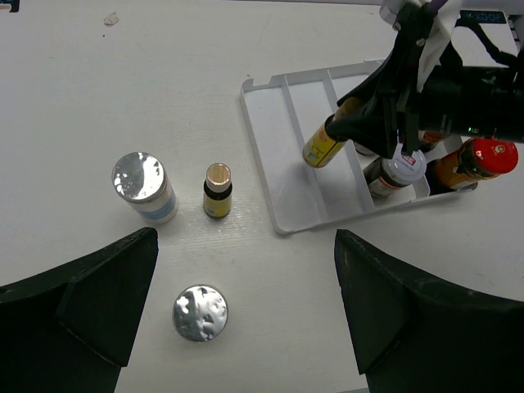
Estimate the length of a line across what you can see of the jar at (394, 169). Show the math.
Actual size ≈ 9.2 cm
Opposite edges: (367, 183), (424, 155)
Size in the image = √((424 - 367)² + (183 - 155)²) = 64 px
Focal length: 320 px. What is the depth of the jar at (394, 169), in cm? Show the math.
Depth = focal length × actual size / size in the image = 320 × 9.2 / 64 = 46.0 cm
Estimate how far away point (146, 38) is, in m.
0.571
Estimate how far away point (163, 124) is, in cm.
53.5
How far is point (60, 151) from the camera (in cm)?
50.2
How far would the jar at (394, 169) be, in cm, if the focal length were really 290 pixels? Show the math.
Depth = focal length × actual size / size in the image = 290 × 9.2 / 64 = 41.7 cm
